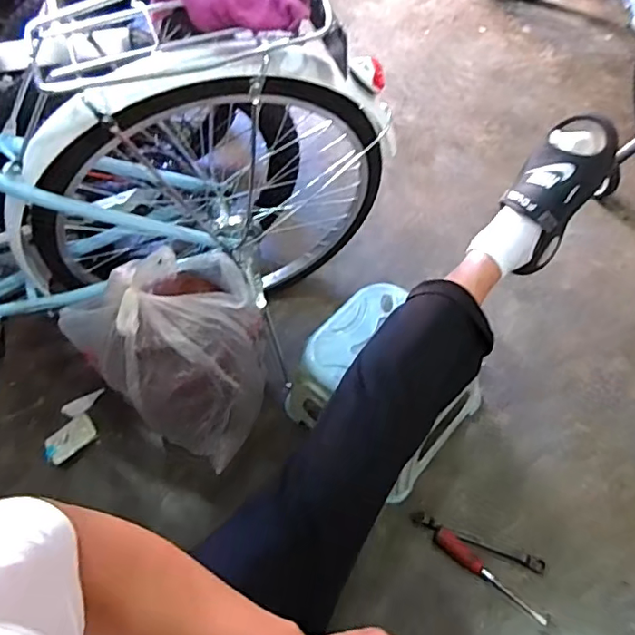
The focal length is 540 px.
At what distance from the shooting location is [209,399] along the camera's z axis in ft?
2.644

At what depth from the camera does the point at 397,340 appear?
73.7 centimetres

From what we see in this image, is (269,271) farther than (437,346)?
Yes

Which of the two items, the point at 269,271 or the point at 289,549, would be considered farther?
the point at 269,271

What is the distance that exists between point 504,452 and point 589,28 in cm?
133.1

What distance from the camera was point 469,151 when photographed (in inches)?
53.60

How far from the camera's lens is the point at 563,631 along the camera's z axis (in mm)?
819

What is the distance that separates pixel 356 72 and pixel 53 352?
0.817 m

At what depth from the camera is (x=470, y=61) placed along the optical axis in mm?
1566

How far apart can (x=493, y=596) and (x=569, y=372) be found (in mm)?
439

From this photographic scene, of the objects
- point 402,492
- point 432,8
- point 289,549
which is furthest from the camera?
point 432,8

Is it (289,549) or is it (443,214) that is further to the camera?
(443,214)

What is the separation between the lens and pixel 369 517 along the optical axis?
26.99 inches

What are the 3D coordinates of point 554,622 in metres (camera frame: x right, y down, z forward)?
(0.364, 0.469, 0.825)

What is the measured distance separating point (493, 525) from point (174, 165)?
31.85 inches

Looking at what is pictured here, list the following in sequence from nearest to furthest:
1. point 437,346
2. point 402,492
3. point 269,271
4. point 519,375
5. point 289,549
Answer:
point 289,549
point 437,346
point 402,492
point 519,375
point 269,271

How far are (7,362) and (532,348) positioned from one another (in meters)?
1.072

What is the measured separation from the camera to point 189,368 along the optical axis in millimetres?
765

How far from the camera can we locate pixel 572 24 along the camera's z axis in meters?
1.593

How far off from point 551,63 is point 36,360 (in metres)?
1.522

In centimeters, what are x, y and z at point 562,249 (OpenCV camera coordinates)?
(53.4, -14.7, 117.0)

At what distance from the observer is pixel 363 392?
709 millimetres

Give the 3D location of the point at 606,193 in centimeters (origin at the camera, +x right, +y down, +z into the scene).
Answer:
(64.9, -27.8, 120.6)
